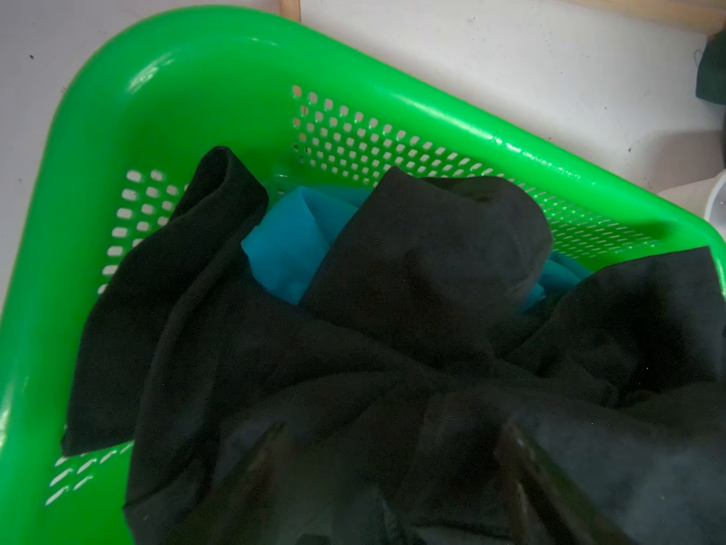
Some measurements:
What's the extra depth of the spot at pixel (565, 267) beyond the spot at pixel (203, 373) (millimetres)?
It's 67 mm deeper.
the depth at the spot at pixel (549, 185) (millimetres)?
Somewhere near 156 mm.
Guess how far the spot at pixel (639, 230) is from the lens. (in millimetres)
Roughly 175 mm.
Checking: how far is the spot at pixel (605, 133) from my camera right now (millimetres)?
The camera is 265 mm from the spot at pixel (605, 133).
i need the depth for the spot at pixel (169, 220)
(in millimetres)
Around 155 mm.
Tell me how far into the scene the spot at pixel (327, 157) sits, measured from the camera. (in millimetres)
About 189 mm.
